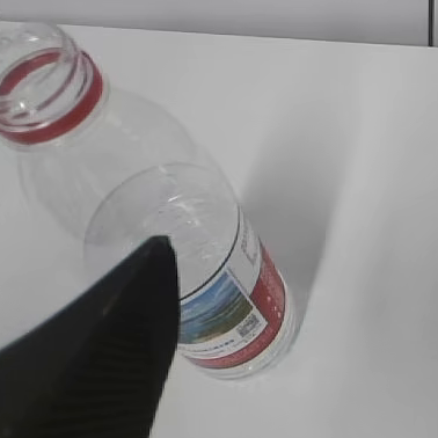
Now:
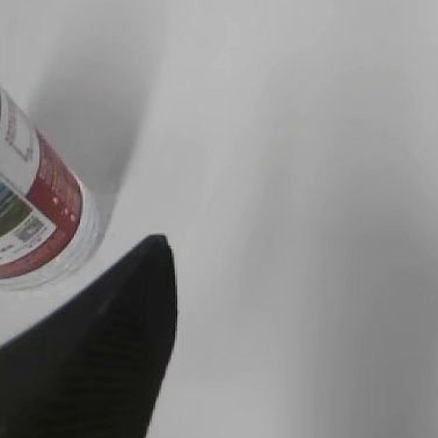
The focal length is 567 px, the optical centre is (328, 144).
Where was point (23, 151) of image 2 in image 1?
[251, 256]
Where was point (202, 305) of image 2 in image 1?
[392, 410]
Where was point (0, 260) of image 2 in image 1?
[222, 352]
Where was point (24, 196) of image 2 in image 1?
[249, 296]
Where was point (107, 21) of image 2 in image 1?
[301, 128]
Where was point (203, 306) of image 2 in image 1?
[393, 412]
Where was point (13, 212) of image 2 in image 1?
[239, 310]
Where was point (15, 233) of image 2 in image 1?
[237, 329]
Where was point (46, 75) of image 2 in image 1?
[251, 177]
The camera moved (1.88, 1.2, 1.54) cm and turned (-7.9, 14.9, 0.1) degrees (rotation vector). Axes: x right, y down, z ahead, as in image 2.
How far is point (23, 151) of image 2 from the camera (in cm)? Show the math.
In image 1: (251, 256)
Lens distortion: small
With the camera's turn undone = (251, 256) rotated by (7.9, -14.9, -0.1) degrees = (94, 181)
Disparity in x = 94 − 23 = 71 px
Pixels from centre = 94 − 328 = -234 px
Depth = (focal length × move right − pixels from centre × move ahead) ÷ disparity = (567 × 1.88 − (-234) × 1.54) ÷ 71 = (1065.96 − (-360.36)) ÷ 71 = 1426.32 ÷ 71 = 20.1 cm
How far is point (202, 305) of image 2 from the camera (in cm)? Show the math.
In image 1: (392, 410)
Lens distortion: small
With the camera's turn undone = (392, 410) rotated by (7.9, -14.9, -0.1) degrees = (244, 321)
Disparity in x = 244 − 202 = 42 px
Pixels from centre = 244 − 328 = -84 px
Depth = (focal length × move right − pixels from centre × move ahead) ÷ disparity = (567 × 1.88 − (-84) × 1.54) ÷ 42 = (1065.96 − (-129.36)) ÷ 42 = 1195.32 ÷ 42 = 28.5 cm
